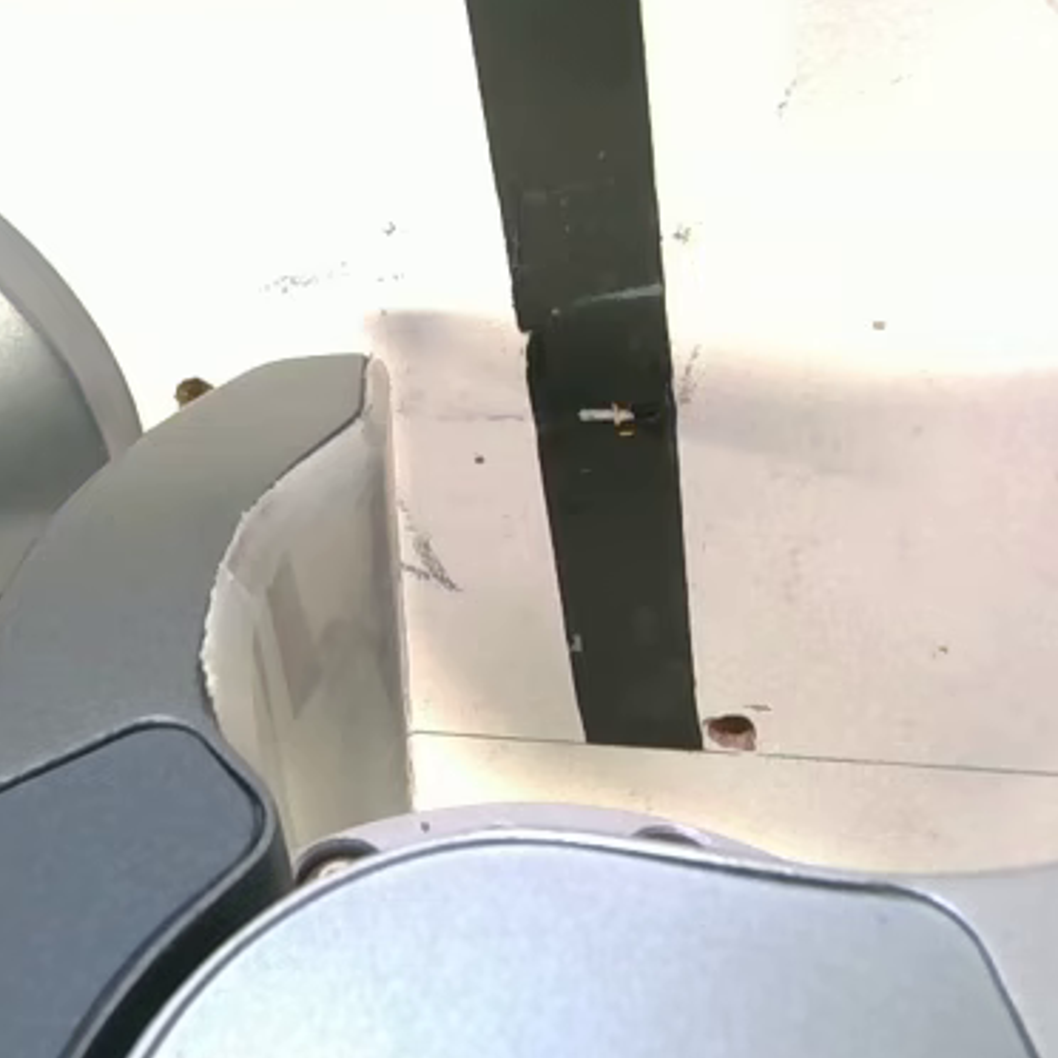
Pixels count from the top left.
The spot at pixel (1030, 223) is 0 mm above the tabletop.
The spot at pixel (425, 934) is 105 mm above the tabletop.
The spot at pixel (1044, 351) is 0 mm above the tabletop.
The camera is 136 mm above the tabletop.
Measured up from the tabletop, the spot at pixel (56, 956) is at 108 mm.
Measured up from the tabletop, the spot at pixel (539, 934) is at 104 mm.
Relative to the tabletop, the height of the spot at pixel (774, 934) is 102 mm.
